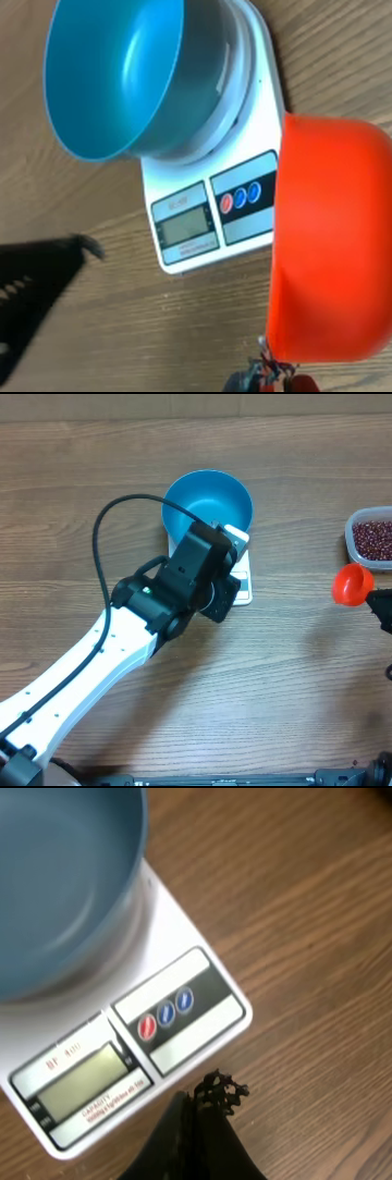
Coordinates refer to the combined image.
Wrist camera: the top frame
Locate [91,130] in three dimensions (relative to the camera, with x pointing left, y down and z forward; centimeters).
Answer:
(8.1, -5.2, 44.2)

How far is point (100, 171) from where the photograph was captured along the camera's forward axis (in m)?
0.568

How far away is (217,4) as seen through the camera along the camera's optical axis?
374 millimetres

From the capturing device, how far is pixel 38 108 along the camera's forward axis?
67.6 centimetres

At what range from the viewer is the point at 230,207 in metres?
0.405

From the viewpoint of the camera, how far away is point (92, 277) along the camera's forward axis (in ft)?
1.840

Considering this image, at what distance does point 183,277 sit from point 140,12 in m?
0.224

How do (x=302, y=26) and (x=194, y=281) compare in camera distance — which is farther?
(x=194, y=281)

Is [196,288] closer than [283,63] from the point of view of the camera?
No

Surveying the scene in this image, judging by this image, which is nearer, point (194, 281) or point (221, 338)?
point (221, 338)

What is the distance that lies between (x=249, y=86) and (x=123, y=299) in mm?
245

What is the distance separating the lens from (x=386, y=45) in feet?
1.114

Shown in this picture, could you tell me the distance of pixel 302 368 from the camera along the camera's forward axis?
1.200ft

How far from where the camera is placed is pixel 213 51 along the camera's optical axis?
362mm

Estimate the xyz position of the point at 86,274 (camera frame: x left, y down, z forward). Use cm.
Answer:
(11.0, 8.1, 57.1)

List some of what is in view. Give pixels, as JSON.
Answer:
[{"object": "round orange plastic scoop", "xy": [335, 241]}]

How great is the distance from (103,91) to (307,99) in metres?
0.178

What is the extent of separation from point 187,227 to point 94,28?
179 millimetres
